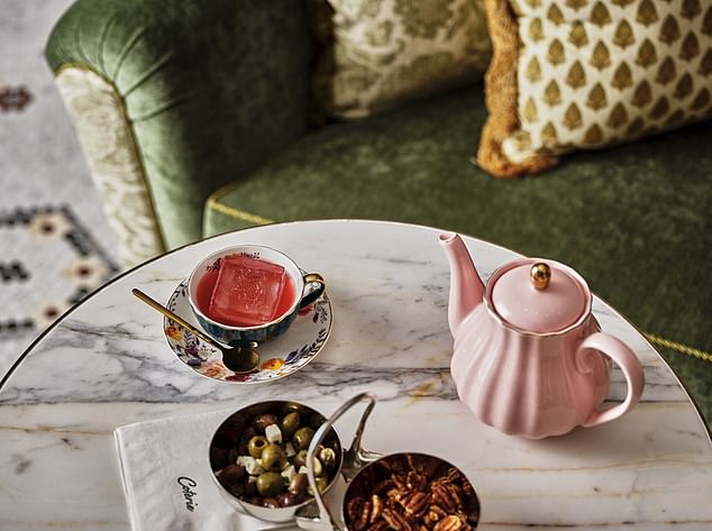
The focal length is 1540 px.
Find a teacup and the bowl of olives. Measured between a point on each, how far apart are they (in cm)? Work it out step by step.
Teacup: pixel (261, 327), depth ≈ 136.7 cm
Bowl of olives: pixel (273, 458), depth ≈ 124.9 cm
Difference across the image ≈ 10.3 cm
Depth difference = 136.7 - 124.9 = 11.8 cm
Straight-line distance = √(difference across the image² + depth difference²) = √(10.3² + 11.8²) = 15.7 cm
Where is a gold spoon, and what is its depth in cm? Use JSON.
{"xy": [229, 353], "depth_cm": 139.1}
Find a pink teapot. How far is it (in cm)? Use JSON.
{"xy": [531, 347], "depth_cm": 124.8}
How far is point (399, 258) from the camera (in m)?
1.496
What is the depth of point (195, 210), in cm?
187.9
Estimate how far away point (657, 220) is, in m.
1.752
